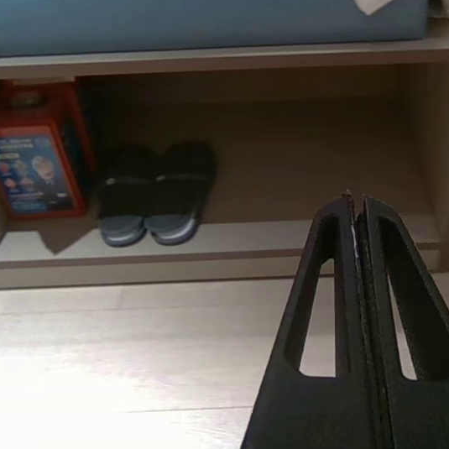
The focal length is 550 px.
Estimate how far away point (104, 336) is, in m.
0.908
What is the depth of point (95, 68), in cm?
69.3
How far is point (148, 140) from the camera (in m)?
1.180
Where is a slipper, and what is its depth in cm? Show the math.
Pixel: (189, 159)
Edge pixels: (153, 187), (207, 198)
Span in the image = √((207 − 153)² + (198 − 187)²) = 55 px
Real span ≈ 10.2 cm
Depth = focal length × real span ÷ span in the image = 550 × 10.2 ÷ 55 = 102.0 cm
